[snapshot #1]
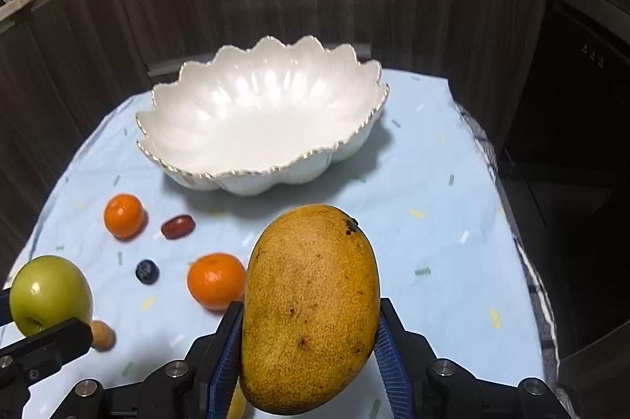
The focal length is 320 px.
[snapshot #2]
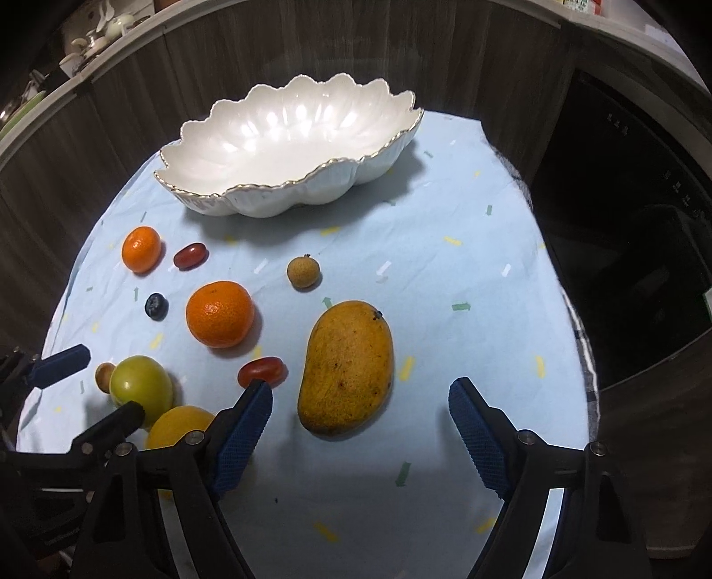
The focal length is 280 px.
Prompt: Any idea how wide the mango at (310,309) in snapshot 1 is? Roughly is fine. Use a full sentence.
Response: A gripper closing on the mango at (310,309) in snapshot 1 needs an opening of about 4 cm.

